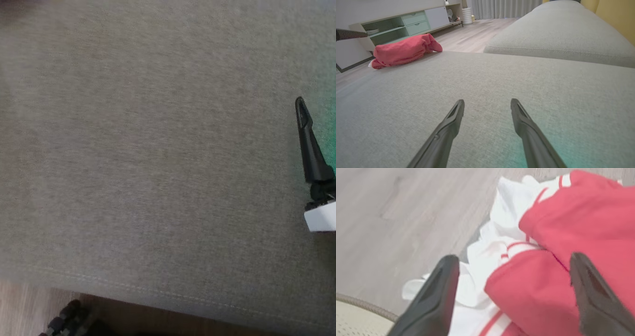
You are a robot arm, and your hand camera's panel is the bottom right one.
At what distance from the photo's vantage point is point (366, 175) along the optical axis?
987 millimetres

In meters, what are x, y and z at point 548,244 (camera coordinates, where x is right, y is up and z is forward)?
(0.039, 0.005, 0.172)

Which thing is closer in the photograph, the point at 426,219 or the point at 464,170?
the point at 426,219

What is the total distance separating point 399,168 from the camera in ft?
3.213

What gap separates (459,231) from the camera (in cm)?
76.2

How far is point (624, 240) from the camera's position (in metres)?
0.157

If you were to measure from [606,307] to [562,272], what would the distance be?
0.077 metres

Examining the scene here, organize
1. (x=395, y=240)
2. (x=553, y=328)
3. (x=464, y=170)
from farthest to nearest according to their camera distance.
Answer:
1. (x=464, y=170)
2. (x=395, y=240)
3. (x=553, y=328)

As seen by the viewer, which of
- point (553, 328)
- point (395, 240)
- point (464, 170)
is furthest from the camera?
point (464, 170)

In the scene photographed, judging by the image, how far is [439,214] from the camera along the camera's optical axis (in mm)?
816

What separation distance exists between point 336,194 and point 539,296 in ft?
3.208

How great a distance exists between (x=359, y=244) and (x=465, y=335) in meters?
0.706

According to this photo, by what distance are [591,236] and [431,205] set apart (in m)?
0.724

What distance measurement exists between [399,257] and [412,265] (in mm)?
48

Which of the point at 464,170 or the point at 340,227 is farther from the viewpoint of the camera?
the point at 464,170

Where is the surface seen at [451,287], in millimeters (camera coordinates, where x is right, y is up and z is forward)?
(-11, -12, 92)

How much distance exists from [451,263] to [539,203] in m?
0.124

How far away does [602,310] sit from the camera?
7.6cm

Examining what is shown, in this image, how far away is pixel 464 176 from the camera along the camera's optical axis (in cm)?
89.9

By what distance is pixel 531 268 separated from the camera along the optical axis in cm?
15.7

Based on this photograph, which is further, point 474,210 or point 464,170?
point 464,170

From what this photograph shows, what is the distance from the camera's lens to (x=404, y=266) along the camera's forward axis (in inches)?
28.53

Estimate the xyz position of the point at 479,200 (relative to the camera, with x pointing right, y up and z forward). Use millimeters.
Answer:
(-15, 150, 821)
